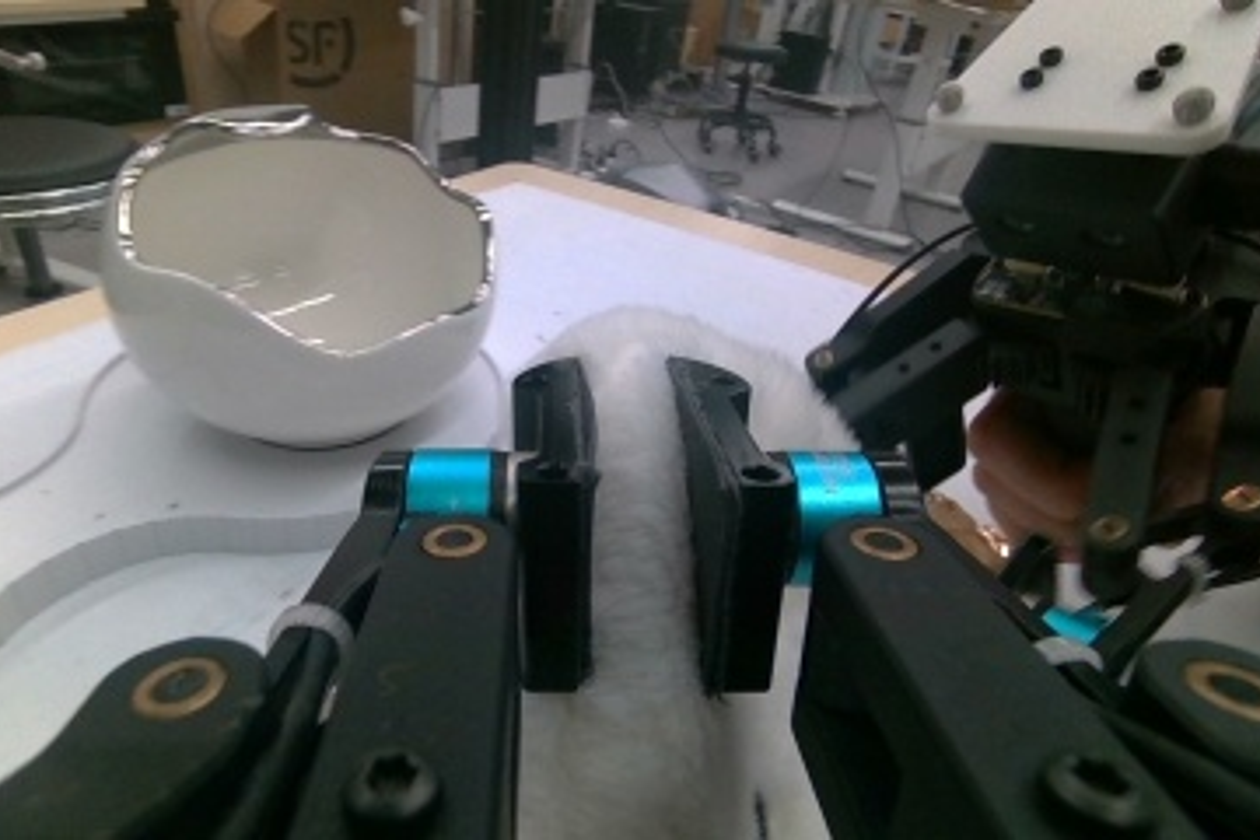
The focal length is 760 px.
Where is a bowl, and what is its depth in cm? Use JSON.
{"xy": [295, 264], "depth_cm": 32.7}
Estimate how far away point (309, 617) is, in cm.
6.8
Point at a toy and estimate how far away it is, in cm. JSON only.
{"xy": [638, 736], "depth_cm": 8.6}
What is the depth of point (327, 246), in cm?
32.8
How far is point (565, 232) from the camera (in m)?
0.557
